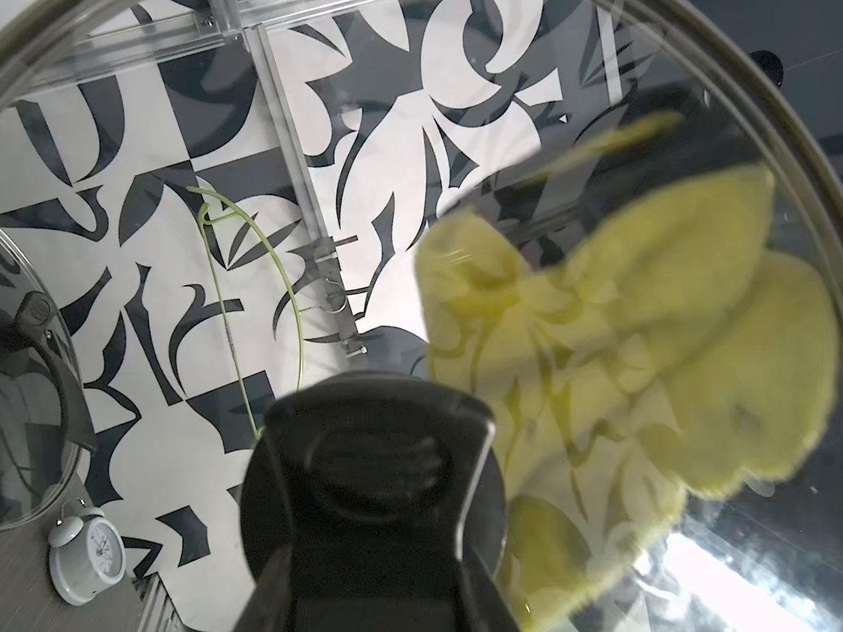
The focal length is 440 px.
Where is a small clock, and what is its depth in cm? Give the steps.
Location: (86, 545)
Edges: (65, 517), (102, 590)
Apparent size = sqrt((102 - 65)**2 + (590 - 517)**2) = 82 px
Actual size ~ 9.6 cm
Depth = focal length * actual size / apparent size = 440 * 9.6 / 82 = 51.5 cm
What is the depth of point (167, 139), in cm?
65.1
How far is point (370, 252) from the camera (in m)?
0.75
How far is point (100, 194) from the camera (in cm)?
64.0
